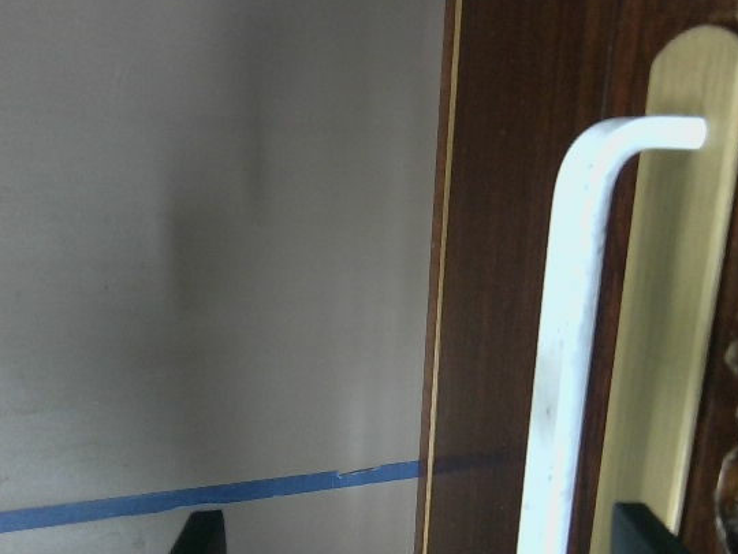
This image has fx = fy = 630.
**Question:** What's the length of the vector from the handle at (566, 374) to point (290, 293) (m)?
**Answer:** approximately 0.166 m

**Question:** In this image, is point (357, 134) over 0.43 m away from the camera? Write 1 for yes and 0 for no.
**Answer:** 0

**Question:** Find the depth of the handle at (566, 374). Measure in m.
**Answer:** approximately 0.156 m

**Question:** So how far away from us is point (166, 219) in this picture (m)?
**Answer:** approximately 0.272 m

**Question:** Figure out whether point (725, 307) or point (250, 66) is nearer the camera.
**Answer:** point (725, 307)

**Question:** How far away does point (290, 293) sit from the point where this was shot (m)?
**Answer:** approximately 0.298 m

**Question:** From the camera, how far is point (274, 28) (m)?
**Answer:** approximately 0.270 m

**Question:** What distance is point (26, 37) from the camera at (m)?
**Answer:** approximately 0.241 m

